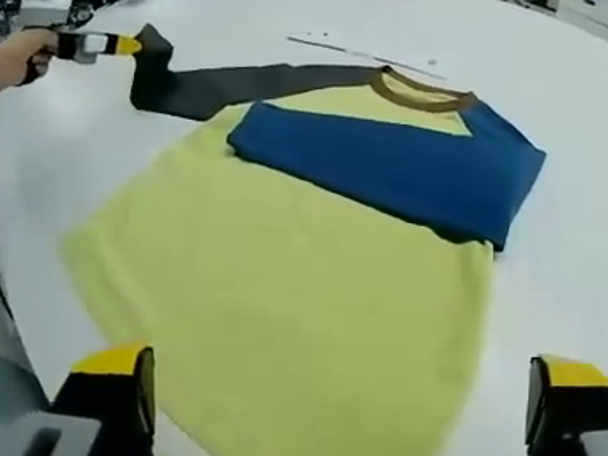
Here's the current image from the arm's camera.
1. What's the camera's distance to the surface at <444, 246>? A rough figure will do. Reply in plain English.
The depth of the surface at <444, 246> is 245 millimetres.
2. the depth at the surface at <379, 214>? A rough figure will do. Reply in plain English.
The surface at <379, 214> is at a depth of 272 millimetres.
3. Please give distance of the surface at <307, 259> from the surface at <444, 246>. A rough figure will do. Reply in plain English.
As the crow flies, the surface at <307, 259> to the surface at <444, 246> is 106 millimetres.
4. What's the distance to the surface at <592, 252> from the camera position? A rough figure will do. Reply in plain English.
The scene depth at the surface at <592, 252> is 217 millimetres.
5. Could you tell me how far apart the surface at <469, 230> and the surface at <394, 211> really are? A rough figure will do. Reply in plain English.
distance from the surface at <469, 230> to the surface at <394, 211> is roughly 63 millimetres
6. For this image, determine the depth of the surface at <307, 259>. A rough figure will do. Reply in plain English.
The camera is separated from the surface at <307, 259> by 254 millimetres.
